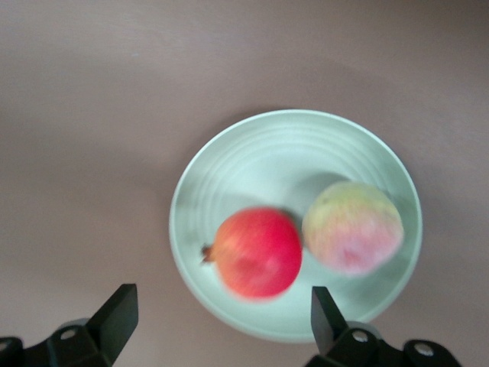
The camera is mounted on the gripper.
width of the fruit at pixel [352, 225] - 7 cm
the fruit at pixel [352, 225] to the plate at pixel [276, 158] dist - 9 cm
camera depth of the fruit at pixel [352, 225] - 22 cm
lens-to-plate distance - 27 cm
